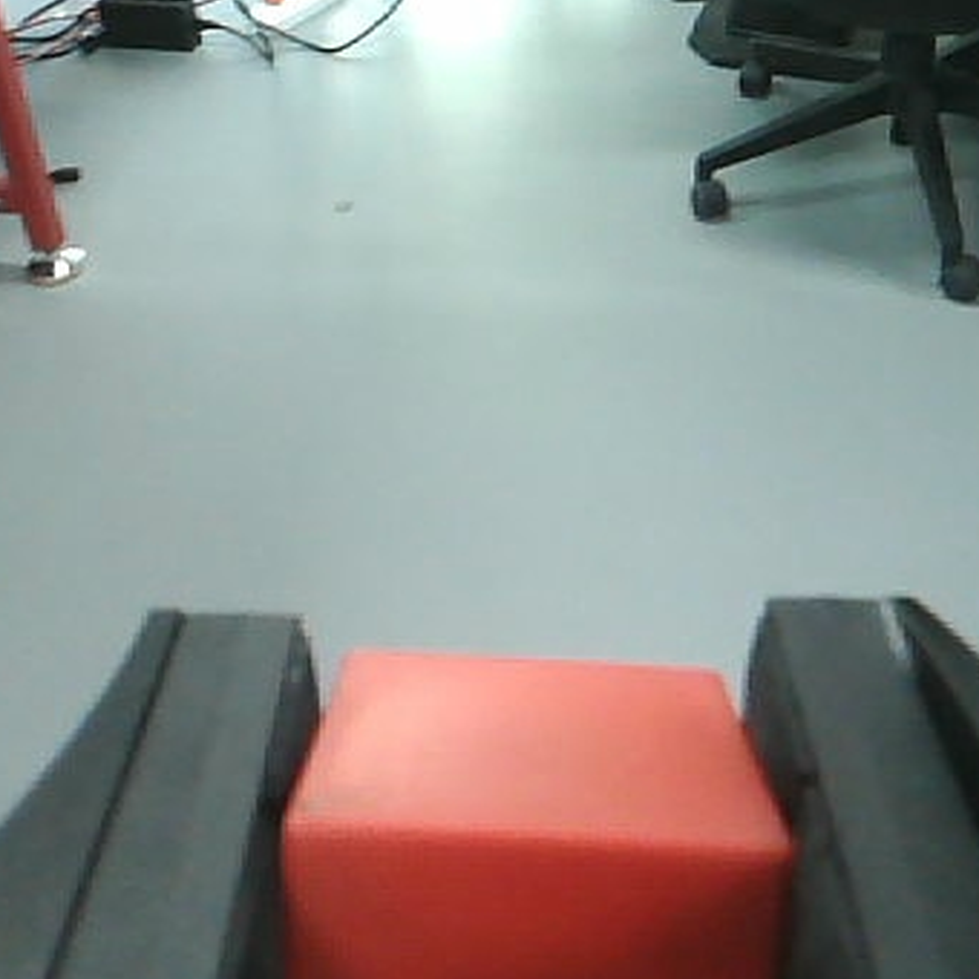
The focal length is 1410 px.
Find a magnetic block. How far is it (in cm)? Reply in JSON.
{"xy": [537, 850], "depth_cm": 8.8}
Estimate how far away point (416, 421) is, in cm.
166.1
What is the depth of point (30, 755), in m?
1.306
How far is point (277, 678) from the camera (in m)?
0.100
